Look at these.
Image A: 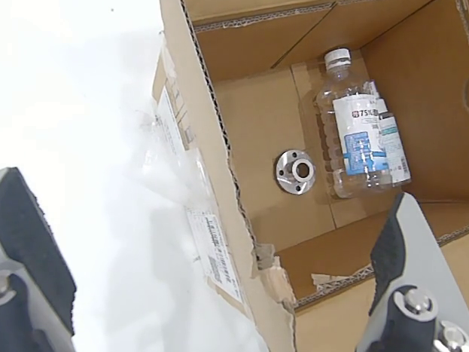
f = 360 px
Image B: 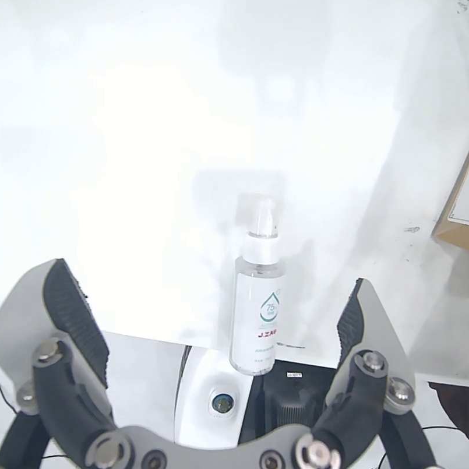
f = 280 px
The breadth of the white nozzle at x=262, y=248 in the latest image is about two centimetres.
